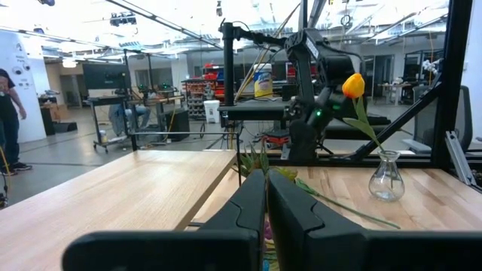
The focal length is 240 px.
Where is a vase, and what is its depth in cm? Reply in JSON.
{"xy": [385, 184], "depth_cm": 52.5}
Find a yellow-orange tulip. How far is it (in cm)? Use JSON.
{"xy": [354, 86], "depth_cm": 46.6}
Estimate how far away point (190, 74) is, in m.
4.471
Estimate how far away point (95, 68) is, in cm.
350.5
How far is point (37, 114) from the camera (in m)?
4.098
